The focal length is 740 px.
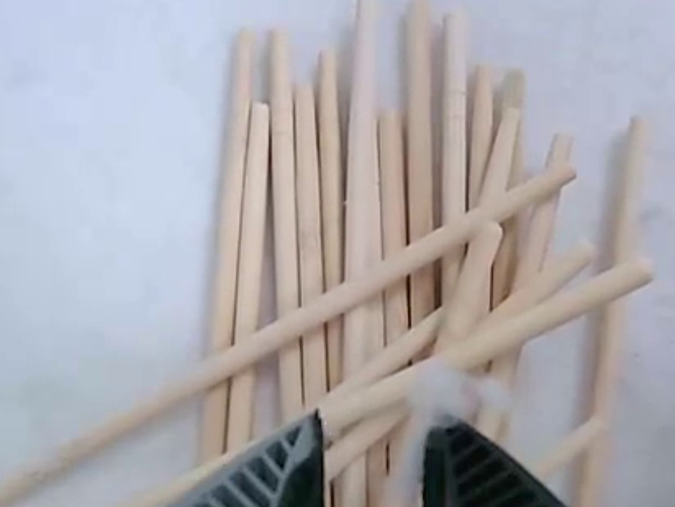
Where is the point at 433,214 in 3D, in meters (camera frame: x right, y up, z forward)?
(0.022, 0.009, 0.170)

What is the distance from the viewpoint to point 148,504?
16.9 cm

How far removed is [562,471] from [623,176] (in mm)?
69

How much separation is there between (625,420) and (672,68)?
0.082m

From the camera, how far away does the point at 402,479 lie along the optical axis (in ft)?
0.520

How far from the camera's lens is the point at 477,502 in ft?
0.340

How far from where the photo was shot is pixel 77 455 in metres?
0.173

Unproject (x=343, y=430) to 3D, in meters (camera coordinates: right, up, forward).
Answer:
(0.001, -0.039, 0.162)

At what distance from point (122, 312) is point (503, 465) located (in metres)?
0.103

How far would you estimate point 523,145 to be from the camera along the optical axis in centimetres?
17.2

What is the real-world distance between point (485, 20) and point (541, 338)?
0.247 feet

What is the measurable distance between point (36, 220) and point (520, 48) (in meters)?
0.121

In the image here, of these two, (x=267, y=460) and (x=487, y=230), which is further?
(x=487, y=230)

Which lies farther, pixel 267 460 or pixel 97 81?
pixel 97 81

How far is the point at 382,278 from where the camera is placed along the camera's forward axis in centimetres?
16.4

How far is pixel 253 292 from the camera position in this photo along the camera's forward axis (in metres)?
0.171

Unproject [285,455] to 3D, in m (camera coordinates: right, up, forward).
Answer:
(-0.009, -0.034, 0.123)

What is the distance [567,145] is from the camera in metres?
0.171

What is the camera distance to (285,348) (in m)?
0.168

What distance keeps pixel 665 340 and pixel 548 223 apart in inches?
1.51
